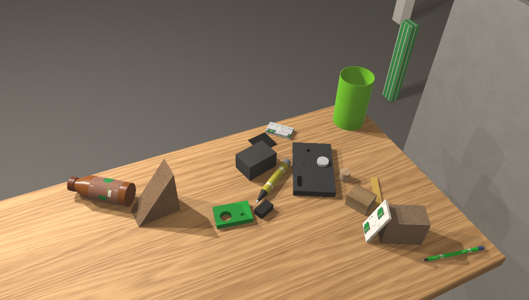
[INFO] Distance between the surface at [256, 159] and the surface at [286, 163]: 7.6 centimetres
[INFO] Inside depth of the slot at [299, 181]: 1.4 centimetres
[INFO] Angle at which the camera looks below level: 44°
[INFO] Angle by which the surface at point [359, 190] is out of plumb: 90°
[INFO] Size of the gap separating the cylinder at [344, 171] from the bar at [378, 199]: 4.8 centimetres
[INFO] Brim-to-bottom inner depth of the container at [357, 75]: 13.6 centimetres
